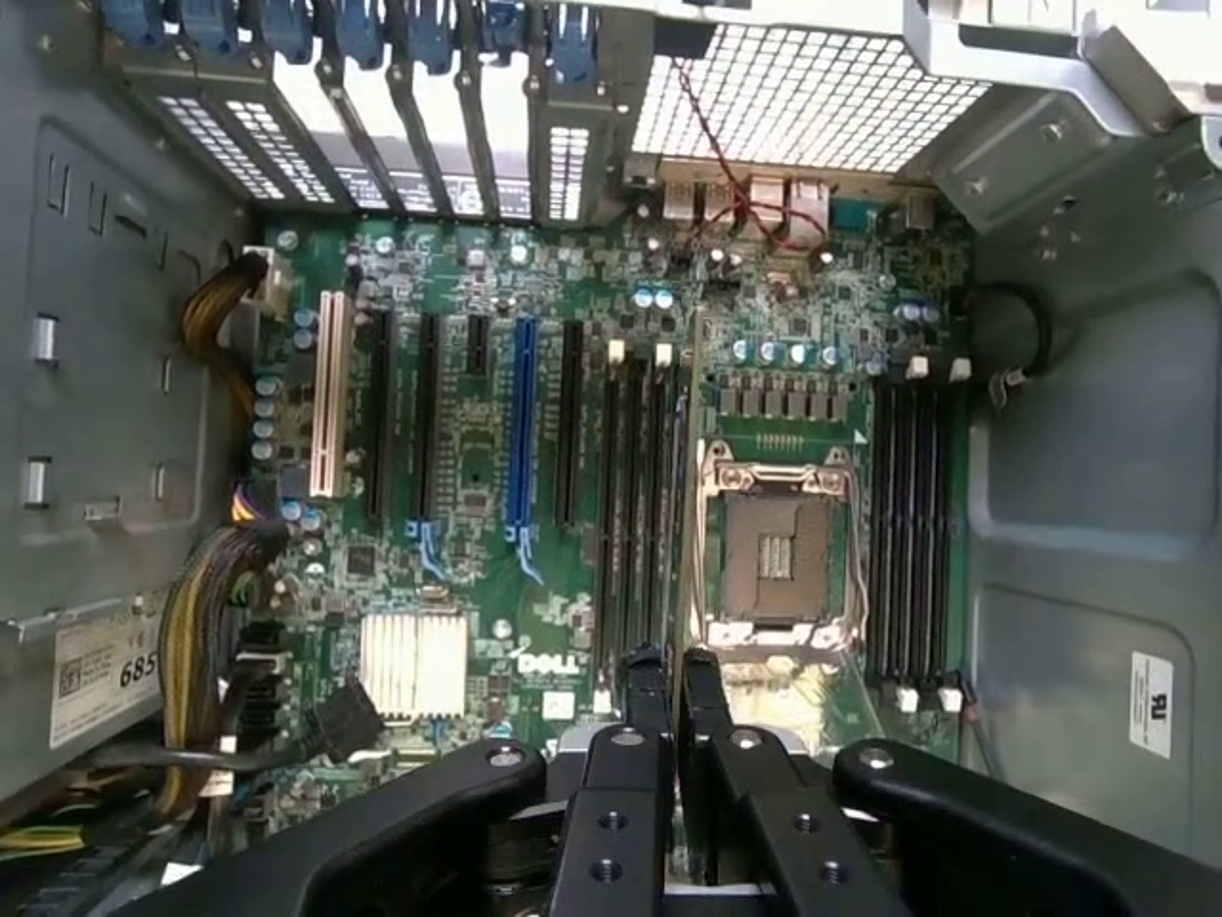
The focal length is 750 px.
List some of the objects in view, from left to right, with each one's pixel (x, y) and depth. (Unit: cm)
black yellow cable bundle: [191, 663]; 23.8 cm
black yellow cable bundle: [220, 295]; 25.5 cm
black cable connector: [348, 721]; 27.6 cm
black memory slot: [382, 383]; 31.7 cm
black memory slot: [428, 363]; 32.1 cm
black memory slot: [478, 327]; 32.4 cm
green motherboard: [505, 465]; 33.0 cm
blue expansion slot: [526, 329]; 32.7 cm
black memory slot: [573, 331]; 32.9 cm
black memory slot: [604, 614]; 32.9 cm
black memory slot: [629, 606]; 33.0 cm
black memory slot: [655, 511]; 33.3 cm
red wire: [751, 209]; 31.5 cm
black memory slot: [881, 623]; 34.0 cm
black memory slot: [900, 484]; 34.2 cm
black memory slot: [925, 421]; 34.5 cm
black memory slot: [946, 411]; 34.6 cm

